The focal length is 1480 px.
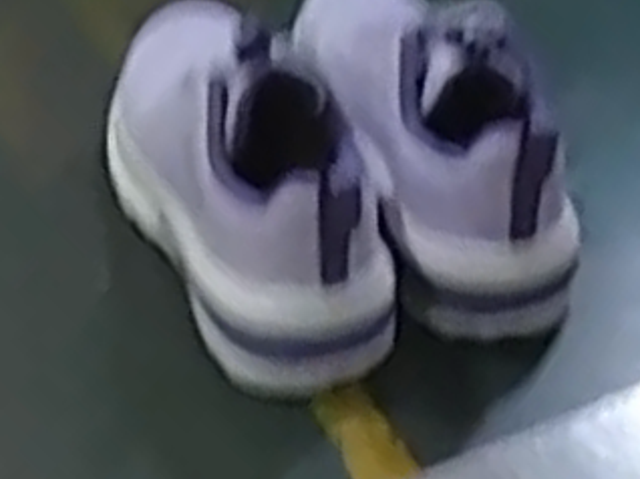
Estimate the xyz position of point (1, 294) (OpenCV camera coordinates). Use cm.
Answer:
(-14.0, 2.4, 64.4)

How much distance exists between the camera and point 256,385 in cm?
58.7

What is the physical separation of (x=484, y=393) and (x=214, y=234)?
129 millimetres

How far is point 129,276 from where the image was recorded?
0.641 meters

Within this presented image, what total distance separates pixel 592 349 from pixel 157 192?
0.197 m

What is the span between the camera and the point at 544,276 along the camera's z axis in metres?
0.589

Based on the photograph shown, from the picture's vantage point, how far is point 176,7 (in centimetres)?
69.0

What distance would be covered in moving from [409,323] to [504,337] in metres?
0.040

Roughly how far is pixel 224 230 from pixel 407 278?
8.1 centimetres

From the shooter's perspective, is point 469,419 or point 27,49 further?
point 27,49

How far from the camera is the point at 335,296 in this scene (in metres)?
0.561

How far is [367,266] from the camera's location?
22.26 inches

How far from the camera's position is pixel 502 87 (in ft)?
1.963

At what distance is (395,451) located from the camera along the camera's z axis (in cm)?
56.5

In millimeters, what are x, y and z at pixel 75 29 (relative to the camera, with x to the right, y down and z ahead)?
(-120, -103, 732)

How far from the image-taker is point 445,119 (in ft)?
1.963

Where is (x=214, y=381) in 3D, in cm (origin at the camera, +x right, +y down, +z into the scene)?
(-4.3, 5.8, 60.4)

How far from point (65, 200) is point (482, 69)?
19.1 centimetres

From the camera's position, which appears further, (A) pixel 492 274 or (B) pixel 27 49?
(B) pixel 27 49
